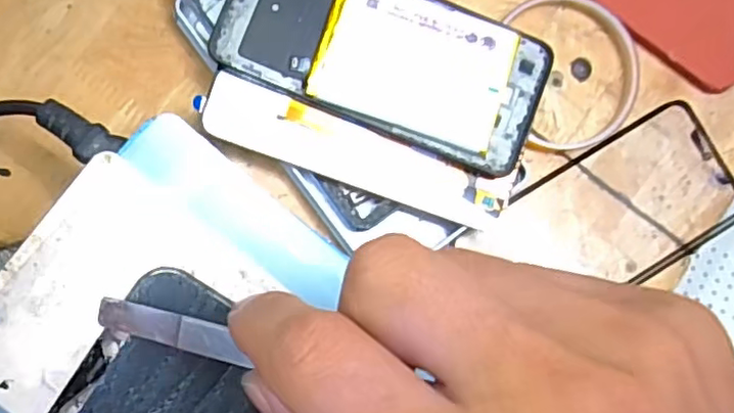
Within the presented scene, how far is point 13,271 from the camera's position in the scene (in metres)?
0.177

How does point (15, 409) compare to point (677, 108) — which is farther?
point (677, 108)

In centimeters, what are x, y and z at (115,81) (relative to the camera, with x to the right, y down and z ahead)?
(-13.0, -6.4, 31.7)

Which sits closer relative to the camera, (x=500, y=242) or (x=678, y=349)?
(x=678, y=349)

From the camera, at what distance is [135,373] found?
176 millimetres

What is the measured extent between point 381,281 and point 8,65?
10.35 inches

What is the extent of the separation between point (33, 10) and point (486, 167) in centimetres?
24.2

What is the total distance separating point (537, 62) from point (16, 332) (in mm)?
271

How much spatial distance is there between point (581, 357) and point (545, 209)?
244 mm

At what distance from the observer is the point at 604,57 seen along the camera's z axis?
37.1 centimetres

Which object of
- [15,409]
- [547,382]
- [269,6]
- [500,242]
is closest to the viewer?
[547,382]

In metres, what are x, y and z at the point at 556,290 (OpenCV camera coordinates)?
(0.040, 0.019, 0.146)

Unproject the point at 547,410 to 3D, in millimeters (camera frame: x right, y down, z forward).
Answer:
(31, 36, 115)

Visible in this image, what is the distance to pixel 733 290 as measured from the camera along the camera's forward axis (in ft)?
2.325

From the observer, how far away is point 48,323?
0.178 meters

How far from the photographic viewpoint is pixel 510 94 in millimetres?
337

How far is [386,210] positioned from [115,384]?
0.607ft

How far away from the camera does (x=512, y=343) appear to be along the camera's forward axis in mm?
124

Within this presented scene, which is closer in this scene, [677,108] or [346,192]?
[346,192]

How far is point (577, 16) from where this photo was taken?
0.370 m

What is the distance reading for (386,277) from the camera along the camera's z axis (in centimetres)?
13.9

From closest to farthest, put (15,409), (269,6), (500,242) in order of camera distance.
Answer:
(15,409) → (269,6) → (500,242)

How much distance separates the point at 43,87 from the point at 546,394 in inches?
11.39
